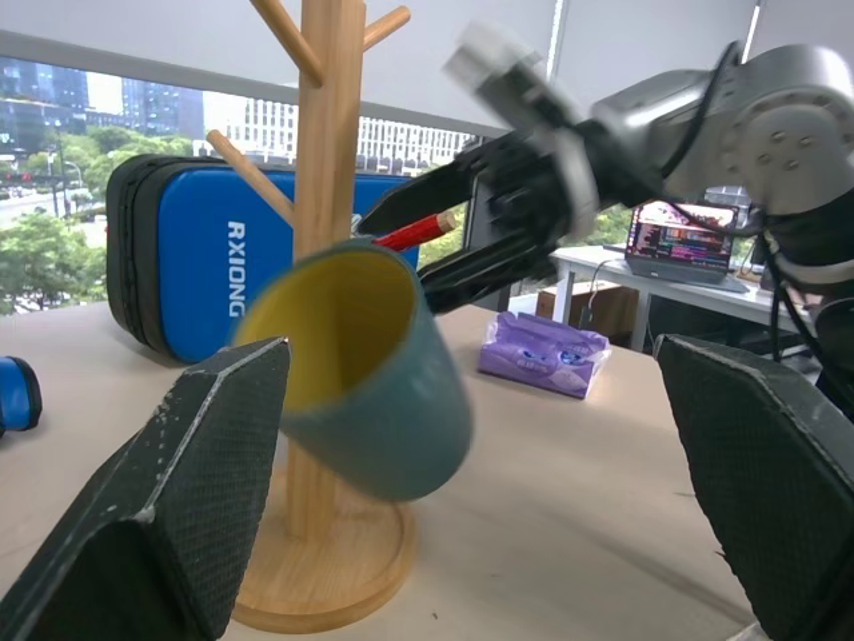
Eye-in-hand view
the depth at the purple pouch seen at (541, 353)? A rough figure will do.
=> 55cm.
